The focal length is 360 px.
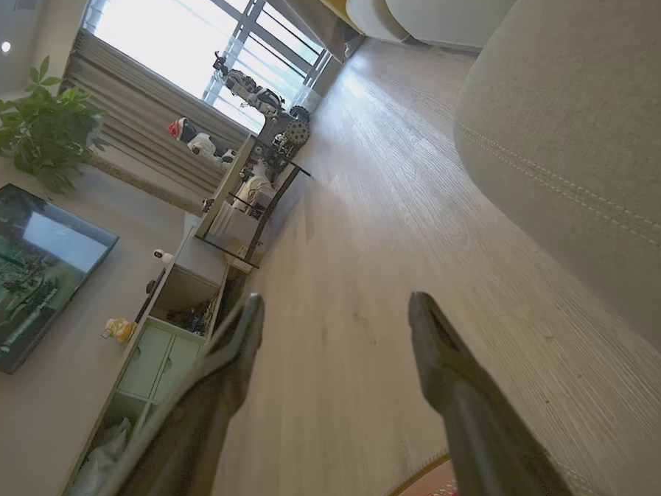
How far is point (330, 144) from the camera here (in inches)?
91.02

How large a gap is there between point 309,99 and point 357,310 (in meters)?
2.809

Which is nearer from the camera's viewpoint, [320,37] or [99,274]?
[99,274]

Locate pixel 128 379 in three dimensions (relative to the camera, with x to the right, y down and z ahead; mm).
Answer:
(-878, 574, 1590)

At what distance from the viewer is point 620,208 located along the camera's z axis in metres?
0.267

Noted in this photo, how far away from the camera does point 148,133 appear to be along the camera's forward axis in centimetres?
343.7

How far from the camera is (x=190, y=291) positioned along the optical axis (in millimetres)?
2291

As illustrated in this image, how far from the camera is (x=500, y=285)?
0.672m

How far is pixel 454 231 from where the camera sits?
860 mm

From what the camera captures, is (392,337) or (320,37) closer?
(392,337)

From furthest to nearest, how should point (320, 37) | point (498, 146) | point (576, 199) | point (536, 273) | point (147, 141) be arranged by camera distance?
1. point (147, 141)
2. point (320, 37)
3. point (536, 273)
4. point (498, 146)
5. point (576, 199)

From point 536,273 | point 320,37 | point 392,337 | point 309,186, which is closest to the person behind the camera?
point 536,273

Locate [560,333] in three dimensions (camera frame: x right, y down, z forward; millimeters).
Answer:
(341, 127, 538)

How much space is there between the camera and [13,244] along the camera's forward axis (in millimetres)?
2150

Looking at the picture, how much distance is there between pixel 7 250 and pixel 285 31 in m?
2.808

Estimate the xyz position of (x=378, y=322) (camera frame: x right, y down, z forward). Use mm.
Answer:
(125, 195, 959)

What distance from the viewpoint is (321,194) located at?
1.954 m

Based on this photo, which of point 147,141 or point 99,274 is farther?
point 147,141

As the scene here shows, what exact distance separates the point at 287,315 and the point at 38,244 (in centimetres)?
178.0

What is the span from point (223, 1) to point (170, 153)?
146.9 centimetres

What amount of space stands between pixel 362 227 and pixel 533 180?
3.181 ft

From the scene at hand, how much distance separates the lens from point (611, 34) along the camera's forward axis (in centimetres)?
24.8

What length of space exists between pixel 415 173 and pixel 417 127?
0.251 metres
